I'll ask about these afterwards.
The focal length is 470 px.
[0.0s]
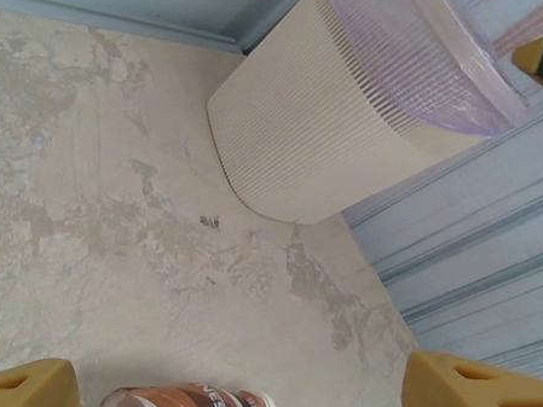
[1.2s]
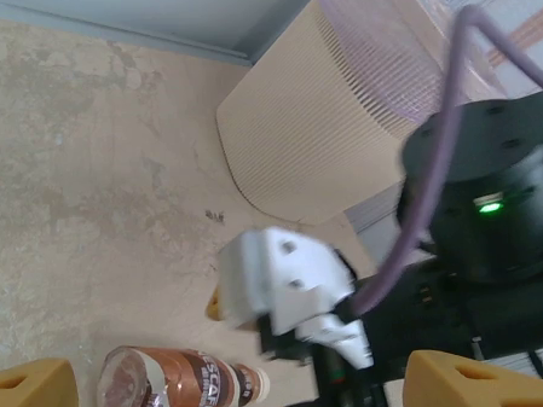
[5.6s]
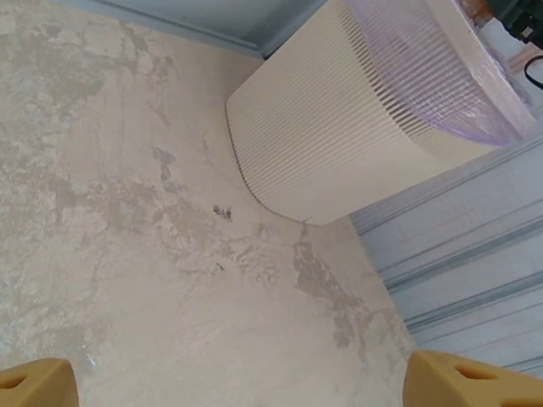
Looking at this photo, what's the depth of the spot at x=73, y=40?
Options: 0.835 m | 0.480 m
0.480 m
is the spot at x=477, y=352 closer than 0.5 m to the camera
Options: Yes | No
No
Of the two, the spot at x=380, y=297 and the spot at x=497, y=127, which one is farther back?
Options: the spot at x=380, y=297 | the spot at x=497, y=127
the spot at x=380, y=297
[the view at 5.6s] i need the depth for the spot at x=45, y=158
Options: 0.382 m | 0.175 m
0.382 m
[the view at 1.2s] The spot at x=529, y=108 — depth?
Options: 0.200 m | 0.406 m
0.200 m
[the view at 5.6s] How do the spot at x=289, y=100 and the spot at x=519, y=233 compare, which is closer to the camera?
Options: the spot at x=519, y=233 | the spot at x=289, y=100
the spot at x=289, y=100
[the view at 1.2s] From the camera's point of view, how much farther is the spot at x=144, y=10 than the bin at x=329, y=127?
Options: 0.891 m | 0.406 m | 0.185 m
0.185 m
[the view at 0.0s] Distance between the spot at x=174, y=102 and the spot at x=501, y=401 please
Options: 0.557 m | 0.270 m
0.557 m
